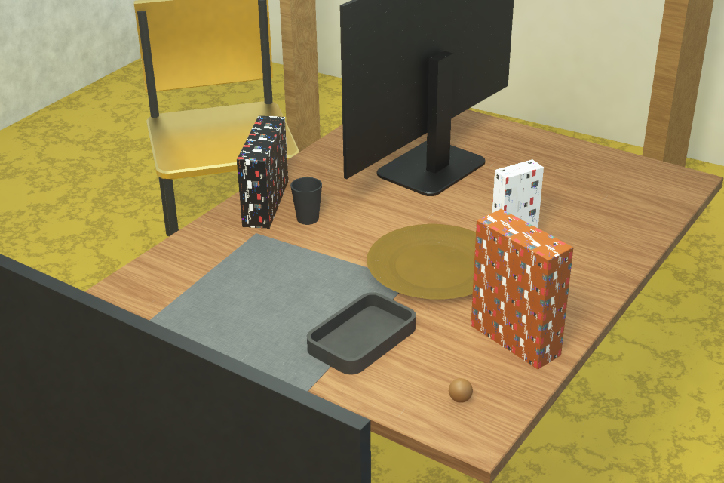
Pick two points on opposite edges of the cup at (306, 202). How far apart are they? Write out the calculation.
True size ≈ 9.9 cm
Edge pixels: (306, 177), (306, 224)
Apparent size = 224 − 177 = 47 px
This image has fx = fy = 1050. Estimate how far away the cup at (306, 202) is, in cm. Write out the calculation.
Depth = focal length × true size / apparent size = 1050 × 9.9 / 47 = 221.2 cm
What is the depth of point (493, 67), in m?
2.462
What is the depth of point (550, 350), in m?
1.800
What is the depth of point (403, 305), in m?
1.909
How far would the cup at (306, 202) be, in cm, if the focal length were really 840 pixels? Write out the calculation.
Depth = focal length × true size / apparent size = 840 × 9.9 / 47 = 176.9 cm
